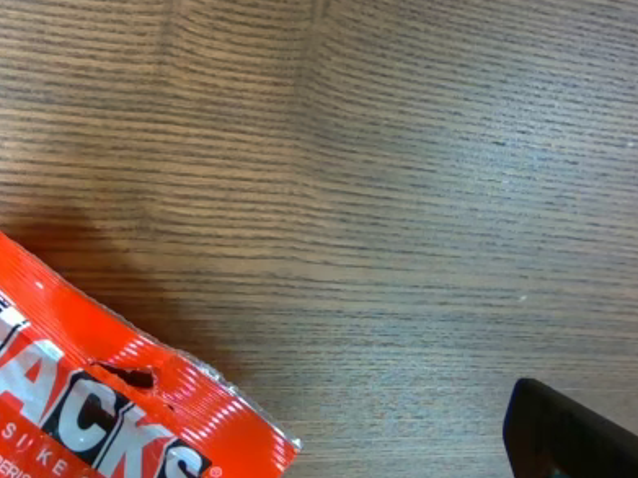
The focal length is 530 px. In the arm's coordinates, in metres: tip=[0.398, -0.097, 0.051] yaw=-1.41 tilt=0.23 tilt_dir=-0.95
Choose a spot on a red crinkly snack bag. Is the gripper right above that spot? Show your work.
Red crinkly snack bag: pixel (123, 433)
Going straight down, the gripper lands at: (192, 263)
Error right in the picture ≈ -0.023 m
Error up in the picture ≈ -0.036 m
Picture right, in the arm's axes = (cos(yaw), sin(yaw)) = (cos(-1.41), sin(-1.41)) = (0.160, -0.987)
Picture up, in the arm's axes = (-sin(yaw), cos(yaw)) = (0.987, 0.160)
Move = error right · picture right + error up · picture up = -0.023 · (0.160, -0.987) + (-0.036) · (0.987, 0.160) = (-0.039, 0.017) m
New position = tip + move = (0.398, -0.097) + (-0.039, 0.017) = (0.359, -0.080) m
Length of the move = √((-0.039)² + 0.017²) = 0.043 m
Lined up (within 0.02 m)? 0.043 ≥ 0.02, so no
